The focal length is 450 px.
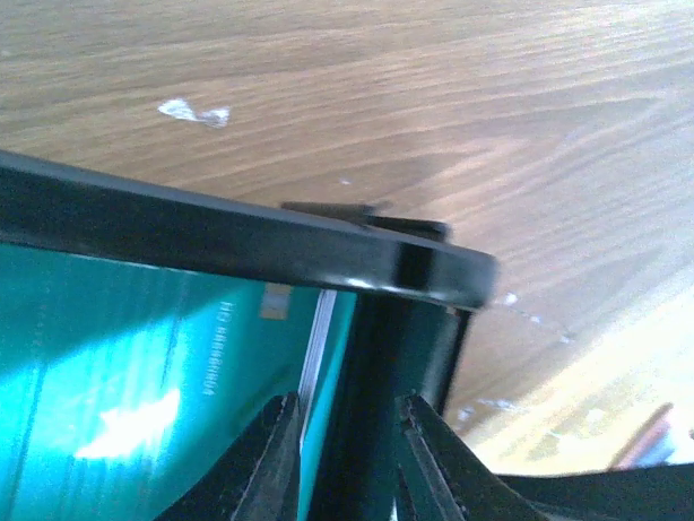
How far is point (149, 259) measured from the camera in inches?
2.41

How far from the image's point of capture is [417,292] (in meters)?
0.08

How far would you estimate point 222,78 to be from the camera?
126 millimetres

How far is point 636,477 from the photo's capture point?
119mm

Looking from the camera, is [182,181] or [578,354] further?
[578,354]

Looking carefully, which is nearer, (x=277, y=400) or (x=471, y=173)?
(x=277, y=400)

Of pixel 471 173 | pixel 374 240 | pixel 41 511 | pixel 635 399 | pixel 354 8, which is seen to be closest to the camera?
pixel 374 240

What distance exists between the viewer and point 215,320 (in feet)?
0.39

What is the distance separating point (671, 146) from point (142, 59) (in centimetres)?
22.8

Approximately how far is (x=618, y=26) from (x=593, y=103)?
0.109 feet

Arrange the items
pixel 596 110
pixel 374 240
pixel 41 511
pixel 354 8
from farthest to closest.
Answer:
pixel 596 110, pixel 354 8, pixel 41 511, pixel 374 240

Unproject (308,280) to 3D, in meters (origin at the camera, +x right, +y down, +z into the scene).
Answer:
(-0.006, 0.003, 0.072)

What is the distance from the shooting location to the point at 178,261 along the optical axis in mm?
63

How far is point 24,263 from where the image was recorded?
0.10 m

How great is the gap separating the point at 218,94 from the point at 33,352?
3.24 inches

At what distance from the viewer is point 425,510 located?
7.1 cm

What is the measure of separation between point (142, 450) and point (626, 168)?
0.716ft

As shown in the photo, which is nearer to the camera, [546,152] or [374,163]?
[374,163]

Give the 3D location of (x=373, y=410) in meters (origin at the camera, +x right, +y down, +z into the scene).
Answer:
(0.007, 0.040, 0.117)

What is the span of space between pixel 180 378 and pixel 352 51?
11.0 centimetres

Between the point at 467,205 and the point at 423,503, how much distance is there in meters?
0.12

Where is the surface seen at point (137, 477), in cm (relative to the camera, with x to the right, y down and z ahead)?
(-5.6, 5.8, 11.7)

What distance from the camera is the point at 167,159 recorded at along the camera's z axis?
0.12 metres
